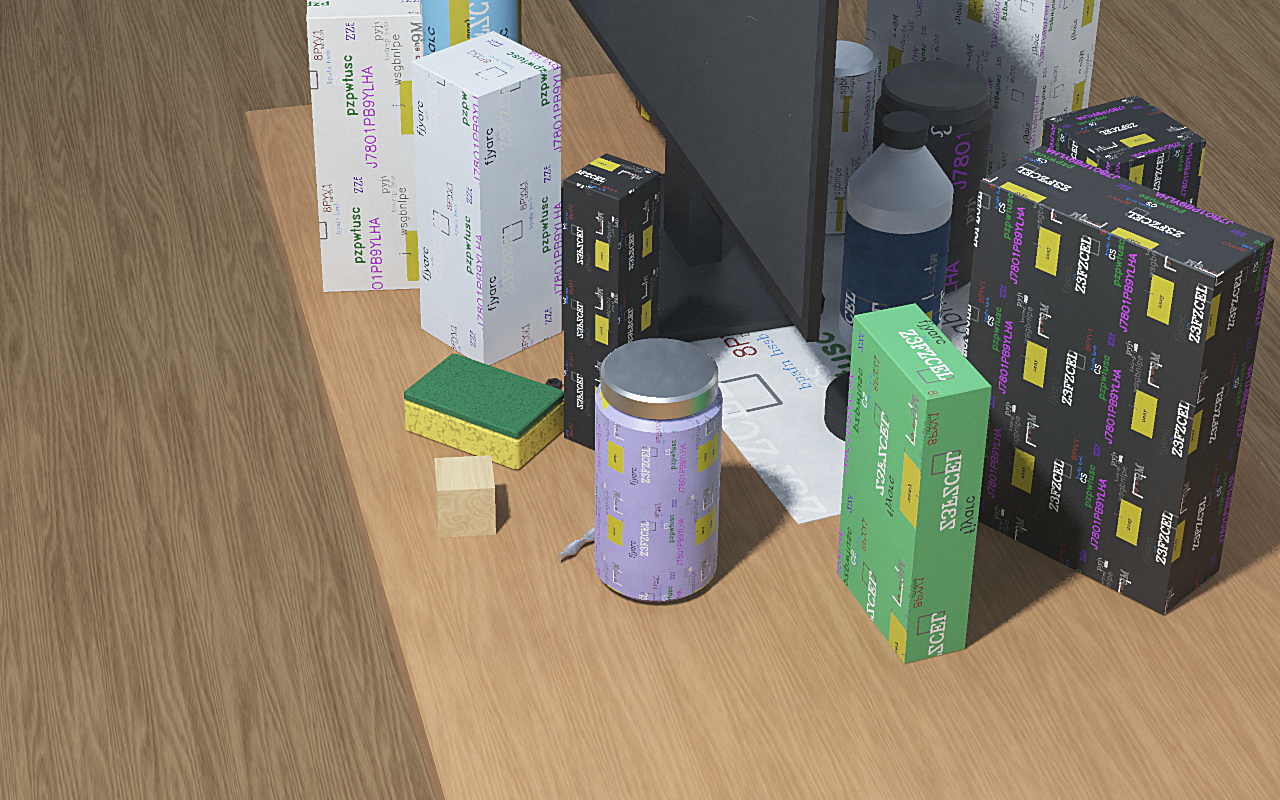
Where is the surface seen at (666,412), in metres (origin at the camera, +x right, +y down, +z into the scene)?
(0.015, 0.007, 1.464)

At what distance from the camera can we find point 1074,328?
149.3 centimetres

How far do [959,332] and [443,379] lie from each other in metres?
0.36

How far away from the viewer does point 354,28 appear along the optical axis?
1.72 metres

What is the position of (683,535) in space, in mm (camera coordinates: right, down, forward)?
(25, 78, 1511)

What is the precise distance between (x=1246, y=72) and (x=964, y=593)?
2.33m

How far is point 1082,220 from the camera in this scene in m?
1.46

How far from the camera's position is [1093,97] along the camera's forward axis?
3576 millimetres

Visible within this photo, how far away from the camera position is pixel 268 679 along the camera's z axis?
2.52 meters

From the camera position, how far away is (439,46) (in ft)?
6.36

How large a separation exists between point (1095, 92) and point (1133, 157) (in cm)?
201.9

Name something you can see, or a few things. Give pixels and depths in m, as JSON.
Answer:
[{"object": "sponge", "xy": [484, 410], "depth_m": 1.654}]

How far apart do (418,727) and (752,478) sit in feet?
0.96

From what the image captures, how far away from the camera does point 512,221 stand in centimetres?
171.0

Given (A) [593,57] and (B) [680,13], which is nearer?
(B) [680,13]

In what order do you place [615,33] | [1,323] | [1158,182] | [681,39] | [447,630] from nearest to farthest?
1. [447,630]
2. [1158,182]
3. [681,39]
4. [615,33]
5. [1,323]

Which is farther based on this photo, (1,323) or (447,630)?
(1,323)

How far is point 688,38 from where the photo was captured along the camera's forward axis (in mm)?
1728
